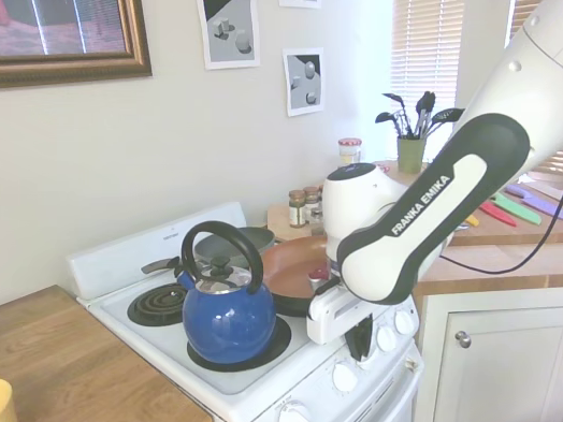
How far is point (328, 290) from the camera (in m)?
0.628
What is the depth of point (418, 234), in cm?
43.3
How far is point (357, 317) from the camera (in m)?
0.670
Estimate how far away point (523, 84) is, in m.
0.360
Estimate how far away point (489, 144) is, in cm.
36.8
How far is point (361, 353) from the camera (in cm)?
72.5
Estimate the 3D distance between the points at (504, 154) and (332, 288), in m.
0.324
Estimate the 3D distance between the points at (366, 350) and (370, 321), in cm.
5.9
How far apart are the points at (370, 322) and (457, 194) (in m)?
0.364
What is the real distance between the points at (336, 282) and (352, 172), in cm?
17.0
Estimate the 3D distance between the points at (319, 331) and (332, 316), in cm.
2.9
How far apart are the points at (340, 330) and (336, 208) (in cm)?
19.8
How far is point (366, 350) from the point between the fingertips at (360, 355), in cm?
2.0
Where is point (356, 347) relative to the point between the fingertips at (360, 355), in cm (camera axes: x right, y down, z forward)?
-1.4, -2.2, -2.7
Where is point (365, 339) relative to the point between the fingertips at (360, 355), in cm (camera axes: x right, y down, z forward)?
0.3, -3.5, -2.5
